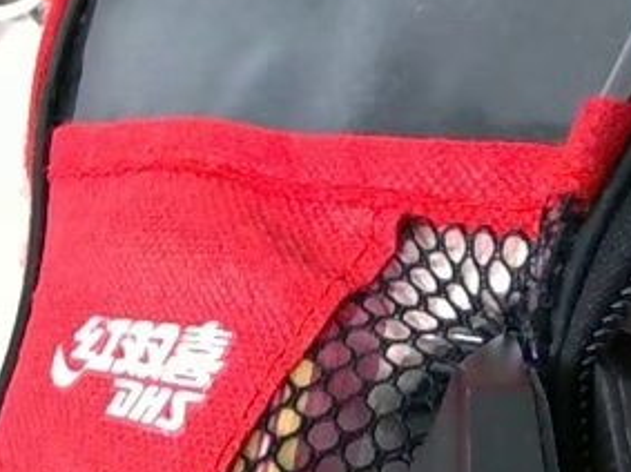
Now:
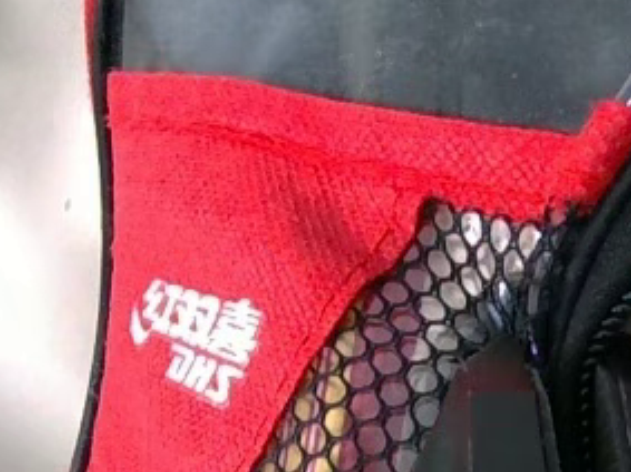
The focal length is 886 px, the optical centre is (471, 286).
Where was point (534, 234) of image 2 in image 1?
moved
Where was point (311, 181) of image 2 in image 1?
moved
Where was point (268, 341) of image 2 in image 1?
moved
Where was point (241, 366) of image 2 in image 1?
moved
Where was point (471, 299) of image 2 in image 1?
moved
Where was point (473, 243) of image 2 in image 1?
moved
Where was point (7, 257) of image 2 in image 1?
out of view
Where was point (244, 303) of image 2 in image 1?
moved
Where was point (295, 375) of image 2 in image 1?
moved
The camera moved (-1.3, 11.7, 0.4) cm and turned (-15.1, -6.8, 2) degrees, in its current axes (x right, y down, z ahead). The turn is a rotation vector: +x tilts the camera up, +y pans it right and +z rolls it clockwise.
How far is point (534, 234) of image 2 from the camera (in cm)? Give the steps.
Match in image 1: it moved, so can't triangulate
Depth ≈ 8.7 cm
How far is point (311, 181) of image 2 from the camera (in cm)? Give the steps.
Match in image 1: it moved, so can't triangulate
Depth ≈ 11.1 cm
